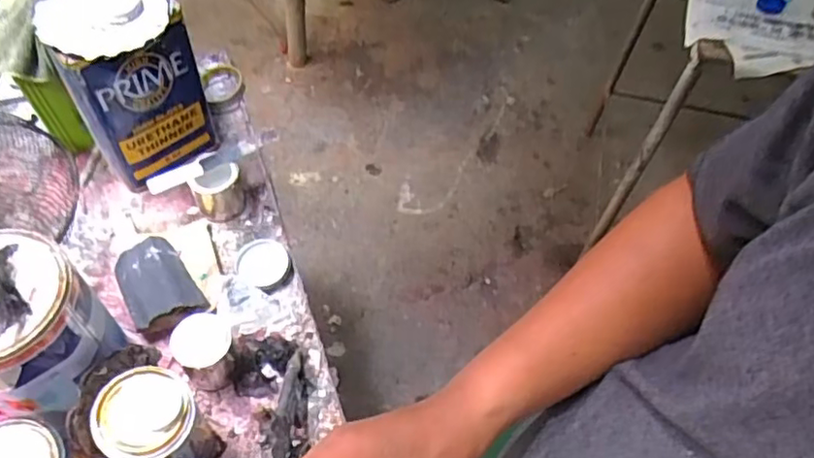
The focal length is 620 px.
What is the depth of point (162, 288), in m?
0.83
